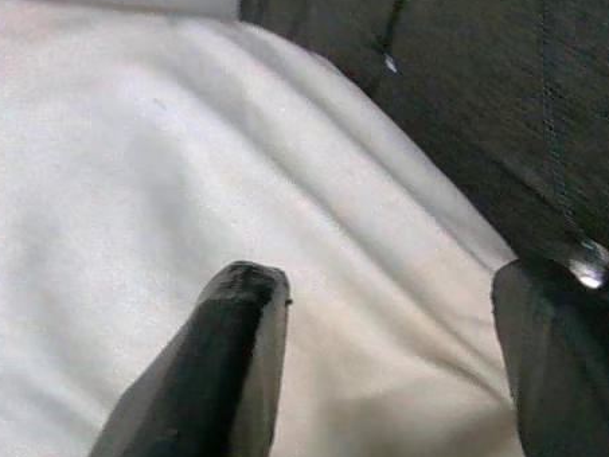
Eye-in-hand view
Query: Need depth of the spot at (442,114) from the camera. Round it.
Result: Depth: 0.29 metres.
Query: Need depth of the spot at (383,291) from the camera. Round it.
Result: Depth: 0.14 metres.
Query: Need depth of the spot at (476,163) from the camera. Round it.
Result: Depth: 0.26 metres.
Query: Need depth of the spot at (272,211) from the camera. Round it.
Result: Depth: 0.17 metres.
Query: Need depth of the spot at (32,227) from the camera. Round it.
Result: Depth: 0.17 metres.
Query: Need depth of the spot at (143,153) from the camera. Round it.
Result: Depth: 0.20 metres.
